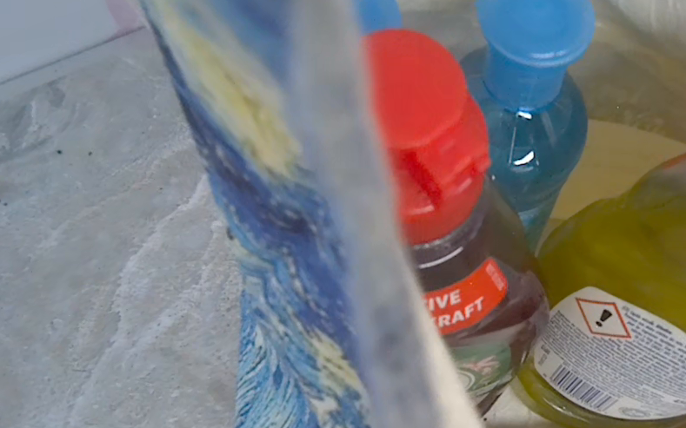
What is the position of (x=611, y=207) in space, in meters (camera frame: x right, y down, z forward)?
(0.082, -0.003, 0.168)

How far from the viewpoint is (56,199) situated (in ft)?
1.123

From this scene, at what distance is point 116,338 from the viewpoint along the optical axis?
1.004 ft

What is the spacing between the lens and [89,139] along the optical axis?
356 millimetres

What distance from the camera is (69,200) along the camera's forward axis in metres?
0.341

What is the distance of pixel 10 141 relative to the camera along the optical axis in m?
0.359

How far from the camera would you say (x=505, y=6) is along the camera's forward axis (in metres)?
0.158

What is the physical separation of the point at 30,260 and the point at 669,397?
29.5cm

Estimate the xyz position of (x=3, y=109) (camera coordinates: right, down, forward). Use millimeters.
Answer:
(-161, -44, 367)

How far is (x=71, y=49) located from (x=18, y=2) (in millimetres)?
32

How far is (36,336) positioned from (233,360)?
0.086 m

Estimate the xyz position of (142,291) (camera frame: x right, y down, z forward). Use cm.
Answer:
(-9.0, 3.7, 31.5)

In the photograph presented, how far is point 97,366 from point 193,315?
44mm

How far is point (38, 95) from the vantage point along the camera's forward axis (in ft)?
1.215

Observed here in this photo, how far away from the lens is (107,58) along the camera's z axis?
37.9 cm

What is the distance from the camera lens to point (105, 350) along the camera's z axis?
11.96 inches
